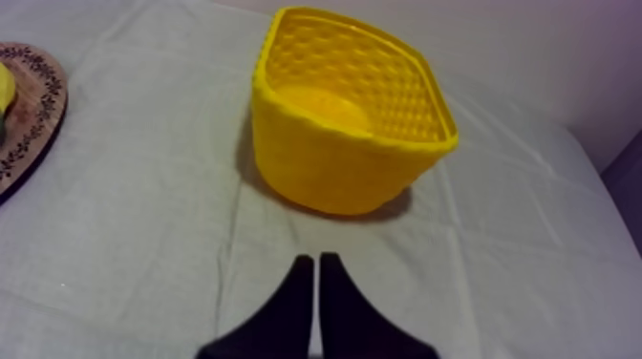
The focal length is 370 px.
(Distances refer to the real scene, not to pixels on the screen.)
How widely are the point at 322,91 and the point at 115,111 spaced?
23.7cm

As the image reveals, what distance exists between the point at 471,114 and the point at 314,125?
1.336ft

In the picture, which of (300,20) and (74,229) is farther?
(300,20)

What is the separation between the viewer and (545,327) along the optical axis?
318 mm

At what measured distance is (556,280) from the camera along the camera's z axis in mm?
371

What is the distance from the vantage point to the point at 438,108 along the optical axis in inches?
13.18

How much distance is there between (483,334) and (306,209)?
0.197 m

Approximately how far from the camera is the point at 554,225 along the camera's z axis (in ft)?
1.446

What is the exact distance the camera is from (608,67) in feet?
2.014

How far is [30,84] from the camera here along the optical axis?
28.4 cm

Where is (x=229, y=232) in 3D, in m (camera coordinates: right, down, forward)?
(-0.079, 0.040, 0.281)

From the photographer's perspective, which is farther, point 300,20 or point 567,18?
point 567,18

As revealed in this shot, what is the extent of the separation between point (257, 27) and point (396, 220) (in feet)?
1.187

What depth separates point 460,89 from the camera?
23.91 inches

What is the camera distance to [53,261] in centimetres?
20.9

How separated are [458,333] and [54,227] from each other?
1.111ft

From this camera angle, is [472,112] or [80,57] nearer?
[80,57]

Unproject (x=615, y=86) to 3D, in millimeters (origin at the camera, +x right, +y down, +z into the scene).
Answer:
(648, -216, 645)

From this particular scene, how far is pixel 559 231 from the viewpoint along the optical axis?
0.435 meters

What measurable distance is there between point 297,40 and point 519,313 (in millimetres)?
370

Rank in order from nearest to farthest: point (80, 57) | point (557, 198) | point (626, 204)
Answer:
1. point (80, 57)
2. point (557, 198)
3. point (626, 204)

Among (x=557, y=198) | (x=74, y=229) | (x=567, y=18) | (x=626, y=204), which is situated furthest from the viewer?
(x=626, y=204)

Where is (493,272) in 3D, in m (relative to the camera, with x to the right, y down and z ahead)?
(0.166, 0.094, 0.347)
